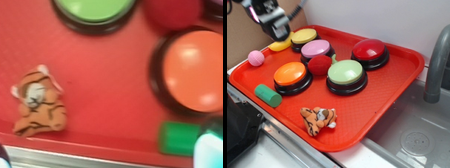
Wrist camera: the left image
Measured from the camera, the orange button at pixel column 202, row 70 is 8.9 inches away.
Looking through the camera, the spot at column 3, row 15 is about 9.6 inches away.
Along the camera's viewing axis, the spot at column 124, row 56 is 9.9 inches out.
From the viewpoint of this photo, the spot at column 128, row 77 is 9.9 inches away.
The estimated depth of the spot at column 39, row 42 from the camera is 9.7 inches.
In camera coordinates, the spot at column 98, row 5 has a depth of 8.6 inches.
